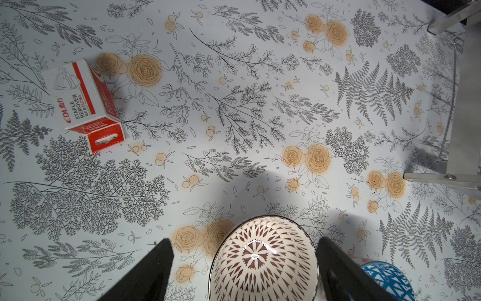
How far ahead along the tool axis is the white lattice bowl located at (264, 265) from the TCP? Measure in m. I'd say 0.07m.
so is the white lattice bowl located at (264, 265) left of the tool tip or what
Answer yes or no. no
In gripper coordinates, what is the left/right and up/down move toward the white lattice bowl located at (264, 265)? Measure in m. It's 0.03m to the right and 0.13m down.
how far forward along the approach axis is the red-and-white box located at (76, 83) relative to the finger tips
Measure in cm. Still 12cm.
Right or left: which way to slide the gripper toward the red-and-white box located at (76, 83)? Left, as far as I can tell.
